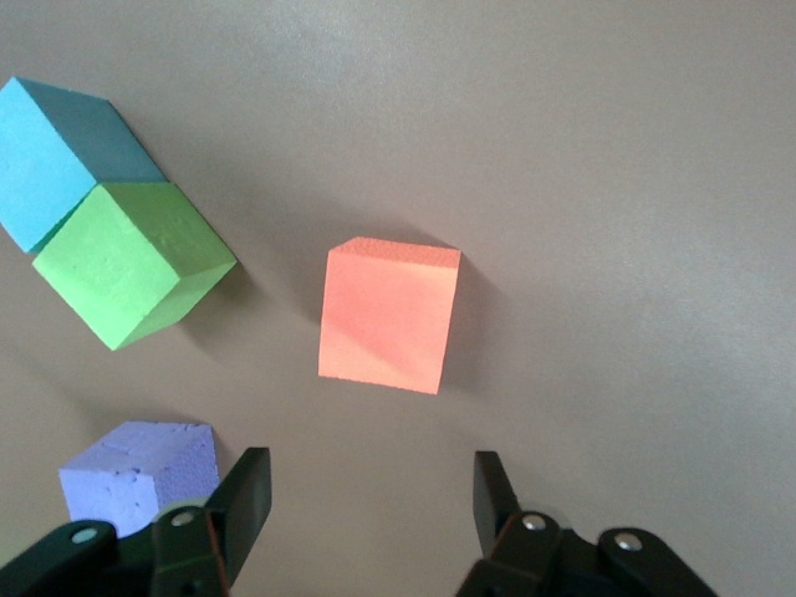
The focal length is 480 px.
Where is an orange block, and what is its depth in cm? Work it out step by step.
Location: (388, 295)
Edge pixels: (323, 302), (450, 322)
Span in the image = √((450 - 323)² + (322 - 302)²) = 129 px
True span ≈ 6.0 cm
Depth = focal length · true span / span in the image = 480 · 6.0 / 129 = 22.3 cm
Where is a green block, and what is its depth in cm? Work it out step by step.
Location: (137, 255)
Edge pixels: (75, 310), (190, 204)
Span in the image = √((190 - 75)² + (310 - 204)²) = 156 px
True span ≈ 8.3 cm
Depth = focal length · true span / span in the image = 480 · 8.3 / 156 = 25.5 cm
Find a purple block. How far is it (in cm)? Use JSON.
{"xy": [144, 467], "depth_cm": 27.5}
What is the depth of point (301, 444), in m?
0.314
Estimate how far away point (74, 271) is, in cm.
24.1
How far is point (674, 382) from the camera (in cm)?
27.1
